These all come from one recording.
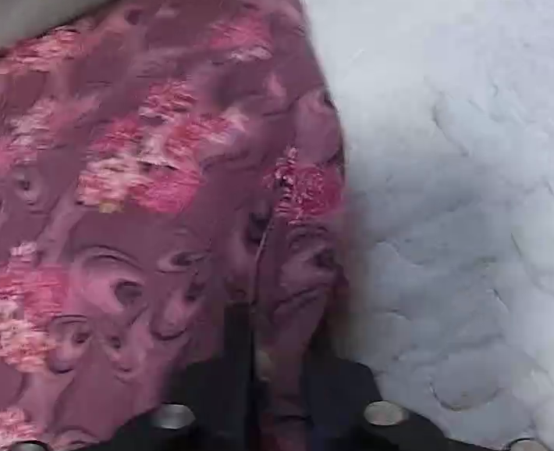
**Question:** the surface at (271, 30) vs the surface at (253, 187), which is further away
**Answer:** surface at (271, 30)

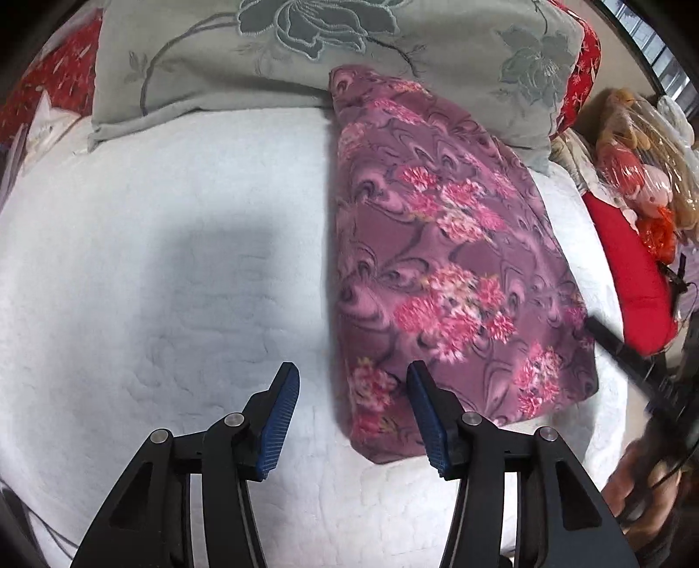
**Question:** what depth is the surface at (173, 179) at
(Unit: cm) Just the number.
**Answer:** 17.3

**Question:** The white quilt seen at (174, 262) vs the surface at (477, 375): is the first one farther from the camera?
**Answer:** Yes.

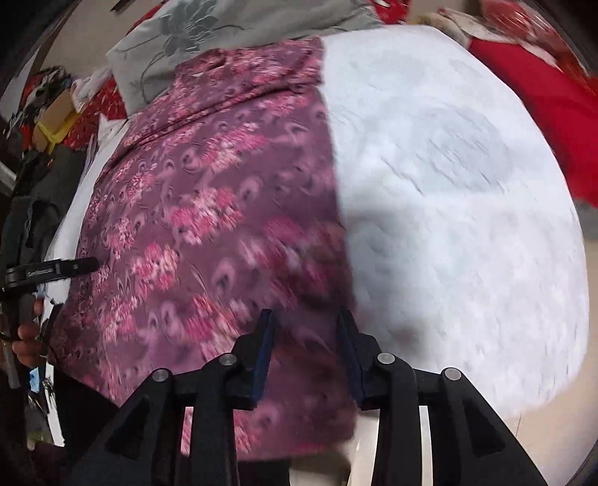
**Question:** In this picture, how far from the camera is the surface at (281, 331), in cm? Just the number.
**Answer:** 13.0

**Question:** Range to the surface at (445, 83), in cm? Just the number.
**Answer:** 14.5

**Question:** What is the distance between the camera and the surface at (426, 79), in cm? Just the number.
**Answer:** 15.3

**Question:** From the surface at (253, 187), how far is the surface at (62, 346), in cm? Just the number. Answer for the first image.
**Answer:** 8.3

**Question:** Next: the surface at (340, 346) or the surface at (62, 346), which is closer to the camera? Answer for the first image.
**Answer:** surface at (340, 346)

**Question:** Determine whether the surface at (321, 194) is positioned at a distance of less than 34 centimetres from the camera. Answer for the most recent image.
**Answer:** Yes.

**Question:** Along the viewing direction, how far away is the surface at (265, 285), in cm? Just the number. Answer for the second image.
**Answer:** 16.0

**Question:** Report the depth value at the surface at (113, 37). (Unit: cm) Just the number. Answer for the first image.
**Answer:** 23.3

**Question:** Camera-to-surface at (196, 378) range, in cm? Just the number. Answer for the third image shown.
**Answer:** 7.1

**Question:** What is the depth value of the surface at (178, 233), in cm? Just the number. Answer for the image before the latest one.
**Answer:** 16.0

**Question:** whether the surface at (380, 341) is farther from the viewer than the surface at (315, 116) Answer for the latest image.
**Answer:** No.

